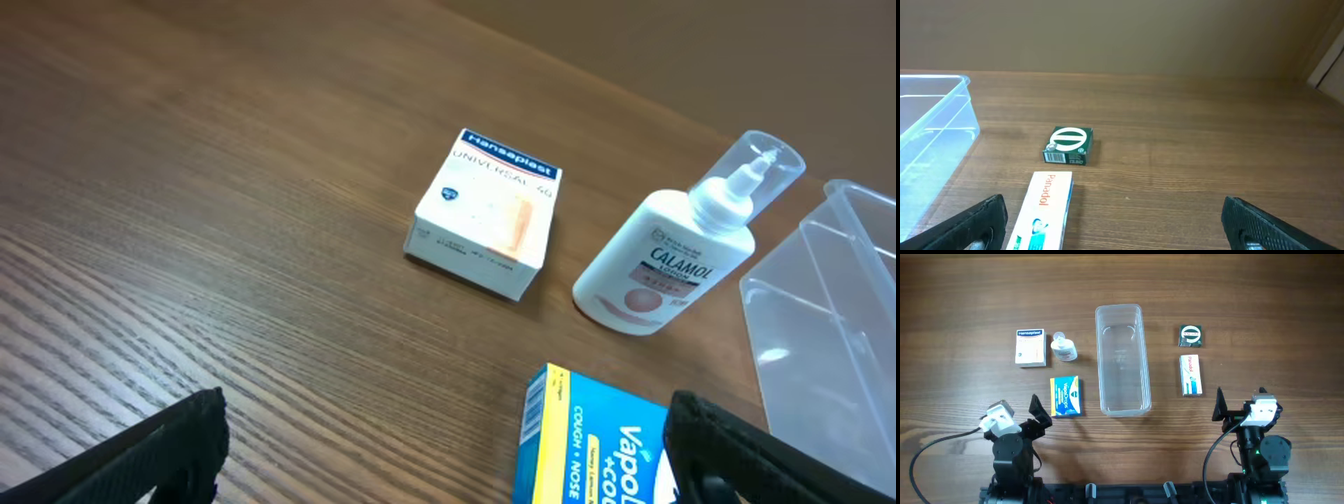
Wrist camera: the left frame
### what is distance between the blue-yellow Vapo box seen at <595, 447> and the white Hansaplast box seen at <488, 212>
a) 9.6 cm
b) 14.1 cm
b

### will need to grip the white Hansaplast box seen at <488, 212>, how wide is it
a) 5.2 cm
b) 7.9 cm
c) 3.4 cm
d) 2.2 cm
b

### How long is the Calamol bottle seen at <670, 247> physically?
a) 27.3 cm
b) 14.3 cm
b

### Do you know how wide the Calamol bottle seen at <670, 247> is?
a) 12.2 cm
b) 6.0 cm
b

